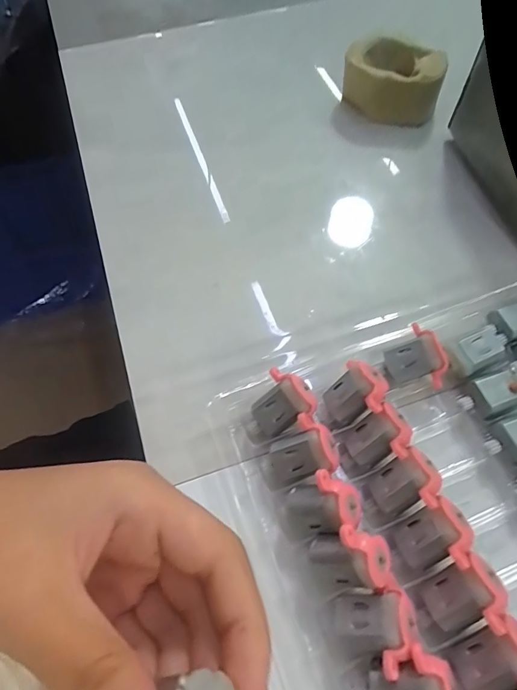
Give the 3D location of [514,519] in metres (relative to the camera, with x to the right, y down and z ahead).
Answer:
(0.115, 0.078, 0.193)

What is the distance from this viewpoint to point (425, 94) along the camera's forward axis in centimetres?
31.3

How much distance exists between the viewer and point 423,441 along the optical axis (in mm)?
211

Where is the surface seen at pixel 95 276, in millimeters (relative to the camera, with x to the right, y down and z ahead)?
(-413, -173, 1091)

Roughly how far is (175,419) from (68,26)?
1.995ft

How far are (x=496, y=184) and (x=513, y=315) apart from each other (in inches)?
4.22

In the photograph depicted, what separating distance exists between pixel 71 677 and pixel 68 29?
71.3cm

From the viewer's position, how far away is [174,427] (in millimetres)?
219

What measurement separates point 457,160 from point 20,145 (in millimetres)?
691

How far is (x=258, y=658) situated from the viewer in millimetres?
116

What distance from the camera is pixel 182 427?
0.717 feet

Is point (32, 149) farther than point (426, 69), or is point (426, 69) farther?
point (32, 149)

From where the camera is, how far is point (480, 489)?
0.201 metres

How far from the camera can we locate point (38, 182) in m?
0.778

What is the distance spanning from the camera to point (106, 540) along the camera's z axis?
0.130 metres

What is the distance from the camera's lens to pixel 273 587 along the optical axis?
183 millimetres

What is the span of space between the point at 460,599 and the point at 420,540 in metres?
0.023

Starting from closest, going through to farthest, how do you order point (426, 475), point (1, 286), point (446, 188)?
point (426, 475) → point (446, 188) → point (1, 286)

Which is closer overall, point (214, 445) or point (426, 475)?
point (426, 475)

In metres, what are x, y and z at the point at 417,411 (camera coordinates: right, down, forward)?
(0.082, 0.034, 0.221)

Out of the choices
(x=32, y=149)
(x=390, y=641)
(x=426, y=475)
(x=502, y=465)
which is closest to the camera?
(x=390, y=641)

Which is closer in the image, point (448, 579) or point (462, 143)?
point (448, 579)

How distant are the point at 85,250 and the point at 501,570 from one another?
1.007 metres
